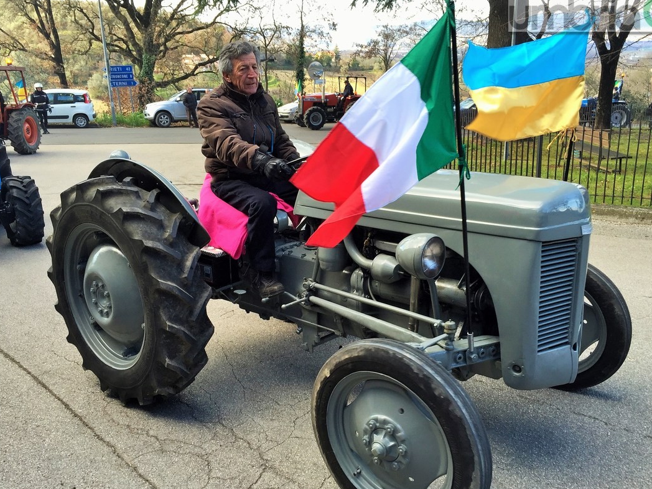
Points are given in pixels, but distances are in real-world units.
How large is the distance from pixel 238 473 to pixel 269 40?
36328 mm

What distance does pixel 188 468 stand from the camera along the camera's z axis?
9.38ft

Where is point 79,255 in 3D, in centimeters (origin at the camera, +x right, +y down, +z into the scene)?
(-161, 7, 378)

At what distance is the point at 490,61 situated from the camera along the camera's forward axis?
3.26m

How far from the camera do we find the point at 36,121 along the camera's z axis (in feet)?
56.1

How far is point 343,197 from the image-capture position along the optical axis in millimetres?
2251

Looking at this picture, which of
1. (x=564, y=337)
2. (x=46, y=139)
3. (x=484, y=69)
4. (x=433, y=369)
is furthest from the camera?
(x=46, y=139)

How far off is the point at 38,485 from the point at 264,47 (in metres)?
35.8

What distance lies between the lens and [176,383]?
3.20 meters

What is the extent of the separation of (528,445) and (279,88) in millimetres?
44703

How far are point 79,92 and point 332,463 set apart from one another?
29.1 m

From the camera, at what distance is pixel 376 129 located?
2204mm

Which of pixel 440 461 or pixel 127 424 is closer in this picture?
pixel 440 461

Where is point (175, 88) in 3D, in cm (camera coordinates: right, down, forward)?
(-1124, -1171, 4298)

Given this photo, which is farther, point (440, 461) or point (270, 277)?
point (270, 277)

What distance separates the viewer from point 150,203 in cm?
335

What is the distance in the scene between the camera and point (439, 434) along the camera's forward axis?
2.29 metres

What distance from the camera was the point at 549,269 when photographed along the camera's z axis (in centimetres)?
251

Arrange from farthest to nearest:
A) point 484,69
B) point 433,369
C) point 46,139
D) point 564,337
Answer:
point 46,139 > point 484,69 > point 564,337 > point 433,369

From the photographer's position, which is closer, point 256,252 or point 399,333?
point 399,333

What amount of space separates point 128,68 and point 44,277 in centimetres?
2645

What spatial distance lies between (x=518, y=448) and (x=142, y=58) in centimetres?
3758

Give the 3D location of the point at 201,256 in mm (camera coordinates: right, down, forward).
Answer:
(-820, 76, 3775)
